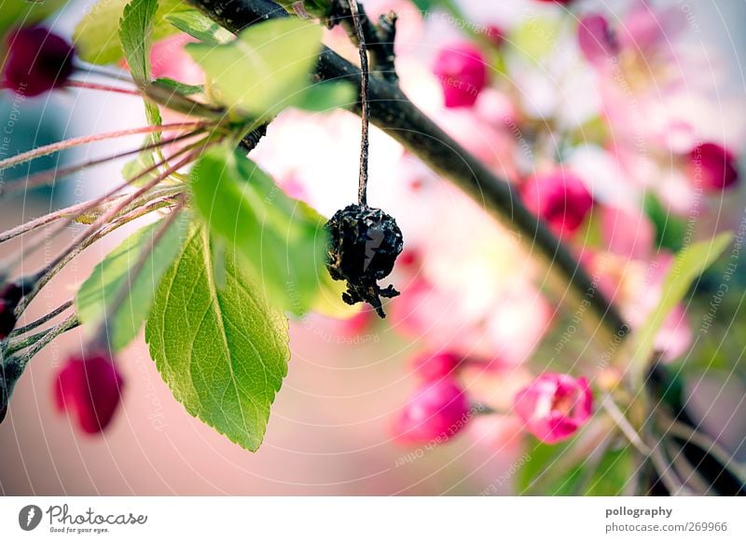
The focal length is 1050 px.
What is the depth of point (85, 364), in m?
0.160
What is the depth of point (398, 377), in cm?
21.9
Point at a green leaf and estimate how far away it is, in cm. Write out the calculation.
Location: (218, 343)
Edge pixels: (190, 233), (252, 451)
Size in pixels = sqrt((252 - 190)^2 + (451 - 233)^2) = 227 px
True size: about 3.1 cm
Depth = focal length * true size / size in pixels = 1050 * 3.1 / 227 = 14.3 cm
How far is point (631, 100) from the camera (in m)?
0.221
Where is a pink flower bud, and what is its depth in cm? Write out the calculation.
Location: (89, 390)
Edge pixels: (88, 353), (91, 433)
Size in pixels = sqrt((91 - 88)^2 + (433 - 353)^2) = 80 px
True size: about 1.2 cm
Depth = focal length * true size / size in pixels = 1050 * 1.2 / 80 = 15.8 cm
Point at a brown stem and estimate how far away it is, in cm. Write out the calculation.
Location: (136, 272)
Edge pixels: (97, 341), (183, 194)
Size in pixels = sqrt((183 - 97)^2 + (341 - 194)^2) = 170 px
True size: about 2.1 cm
Depth = focal length * true size / size in pixels = 1050 * 2.1 / 170 = 13.0 cm
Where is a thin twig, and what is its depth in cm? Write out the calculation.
Location: (90, 241)
Edge pixels: (16, 308), (174, 193)
Size in pixels = sqrt((174 - 16)^2 + (308 - 193)^2) = 195 px
True size: about 2.5 cm
Depth = focal length * true size / size in pixels = 1050 * 2.5 / 195 = 13.5 cm
